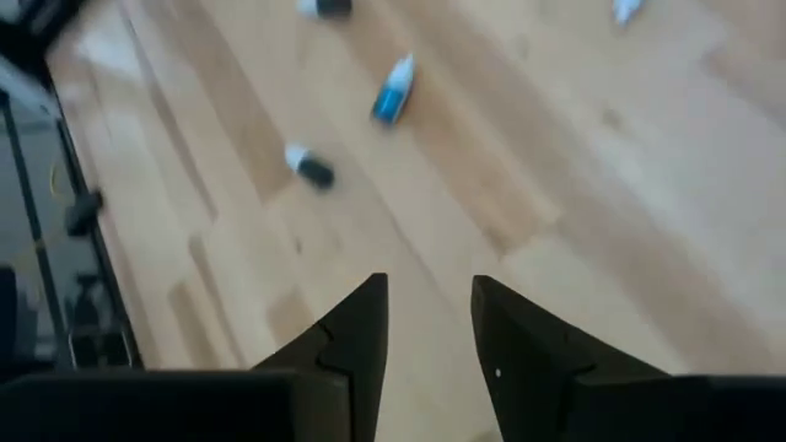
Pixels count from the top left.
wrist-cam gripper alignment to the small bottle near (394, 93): Left by 10 millimeters, then up by 43 millimeters.
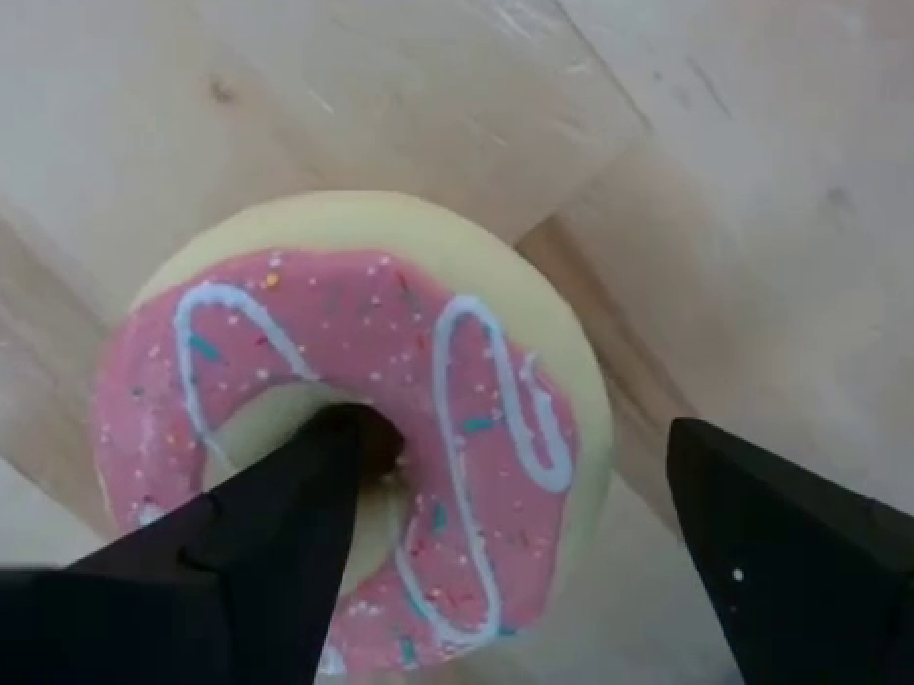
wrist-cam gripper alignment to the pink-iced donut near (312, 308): Left by 29 millimeters, then up by 29 millimeters.
